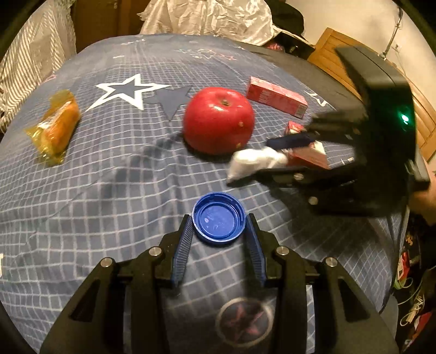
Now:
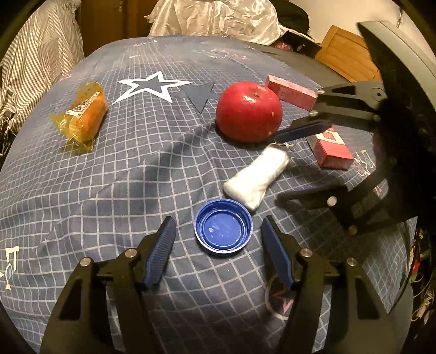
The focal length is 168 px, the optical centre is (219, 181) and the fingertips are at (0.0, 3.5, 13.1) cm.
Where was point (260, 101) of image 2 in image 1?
[228, 109]
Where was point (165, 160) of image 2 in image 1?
[122, 176]
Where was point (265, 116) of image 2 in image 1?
[233, 126]
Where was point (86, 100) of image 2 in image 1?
[57, 110]
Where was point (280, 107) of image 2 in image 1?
[252, 115]
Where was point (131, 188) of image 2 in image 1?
[88, 206]
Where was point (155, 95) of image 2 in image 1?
[126, 102]
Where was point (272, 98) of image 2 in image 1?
[242, 106]
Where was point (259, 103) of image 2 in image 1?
[226, 112]
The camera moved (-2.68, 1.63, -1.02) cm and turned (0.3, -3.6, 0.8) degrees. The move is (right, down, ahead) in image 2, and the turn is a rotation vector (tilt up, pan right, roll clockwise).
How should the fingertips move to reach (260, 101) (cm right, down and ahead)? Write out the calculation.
Match in image 1: (228, 109)
Lens distortion: too large to triangulate
Depth by eye ≈ 16.0 cm
Right of the camera ≈ 4.4 cm
Down from the camera ≈ -8.5 cm
From the fingertips = (right, down, depth) - fingertips = (4.4, -8.5, 16.0) - (0.0, 3.5, 13.1) = (4.4, -12.0, 2.9) cm
Between the fingers? no
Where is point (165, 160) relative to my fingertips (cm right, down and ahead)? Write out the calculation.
Match in image 1: (122, 176)
Lens distortion: too large to triangulate
Depth by eye ≈ 14.4 cm
Right of the camera ≈ -4.8 cm
Down from the camera ≈ -1.9 cm
From the fingertips = (right, down, depth) - fingertips = (-4.8, -1.9, 14.4) - (0.0, 3.5, 13.1) = (-4.8, -5.4, 1.3) cm
Between the fingers? no
